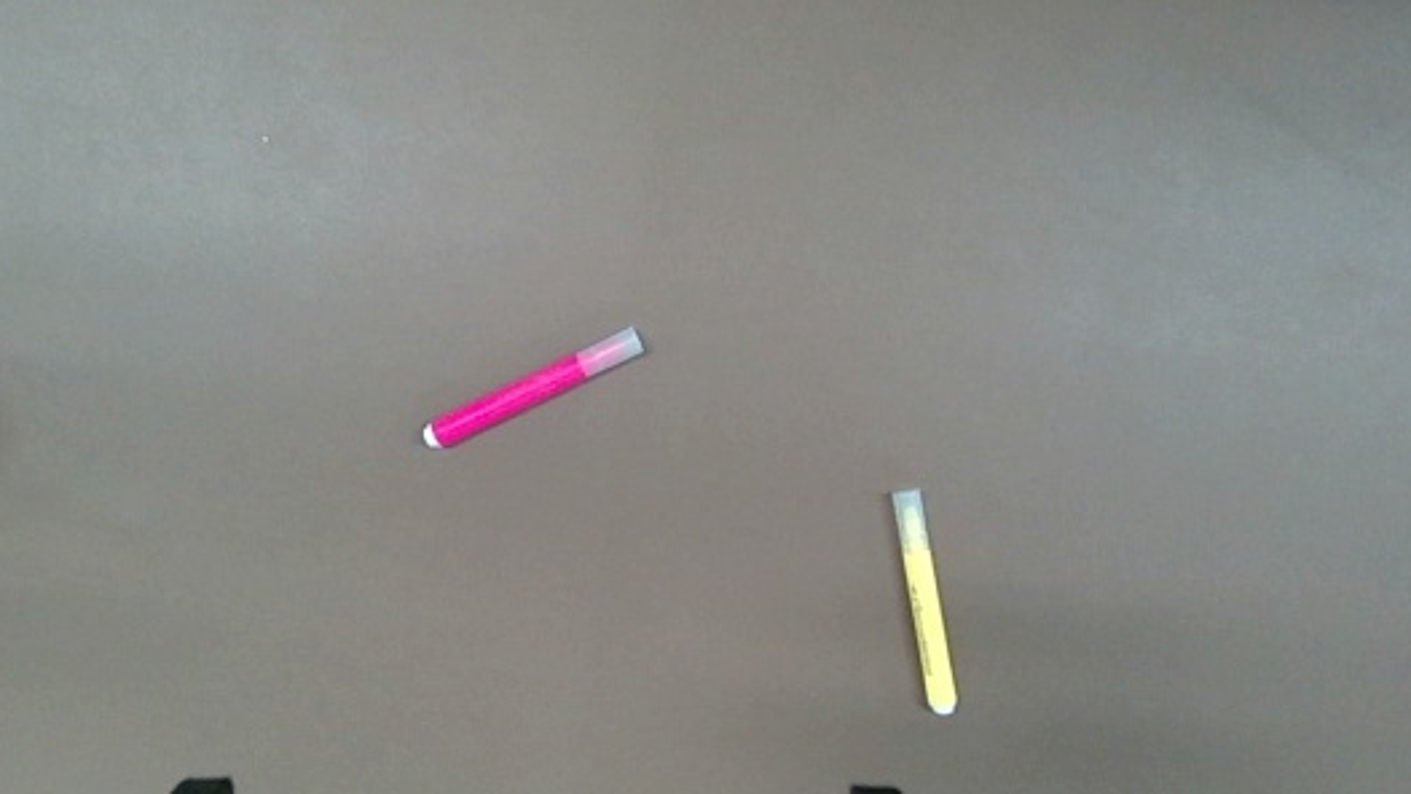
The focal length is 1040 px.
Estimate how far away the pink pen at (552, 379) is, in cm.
58.7
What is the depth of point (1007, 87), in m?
0.57
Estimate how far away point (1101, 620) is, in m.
0.60
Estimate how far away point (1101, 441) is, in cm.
58.8
